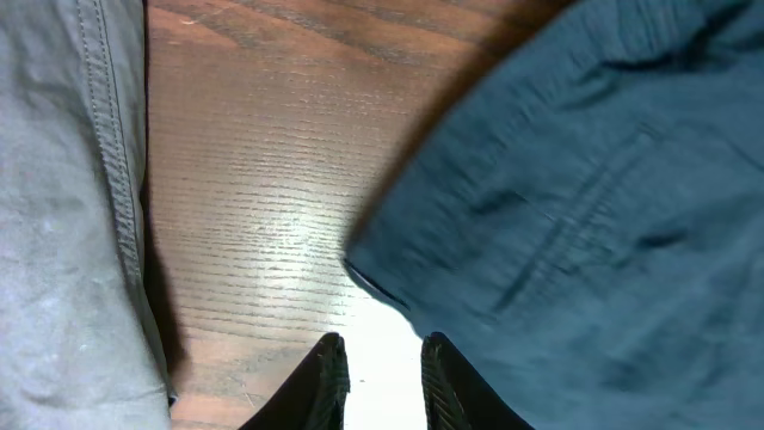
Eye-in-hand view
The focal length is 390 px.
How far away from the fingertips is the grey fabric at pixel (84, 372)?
21.1 centimeters
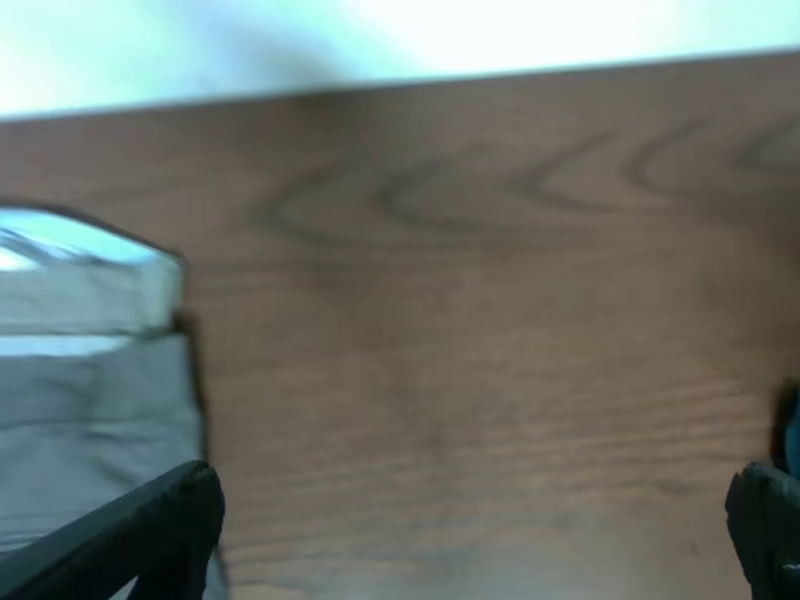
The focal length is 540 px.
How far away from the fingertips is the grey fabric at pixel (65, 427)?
30.4 centimeters
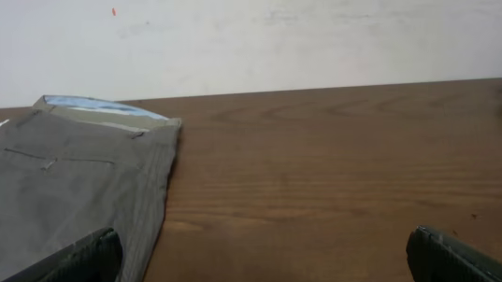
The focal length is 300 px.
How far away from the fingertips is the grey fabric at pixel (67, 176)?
29.3 centimeters
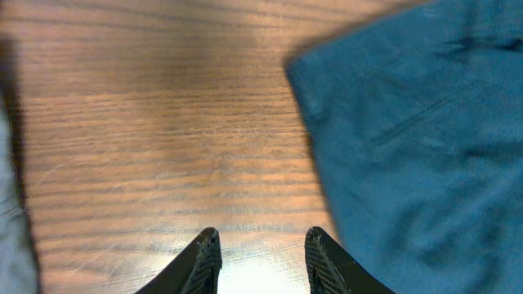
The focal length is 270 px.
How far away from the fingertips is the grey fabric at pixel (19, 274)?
18.7 centimeters
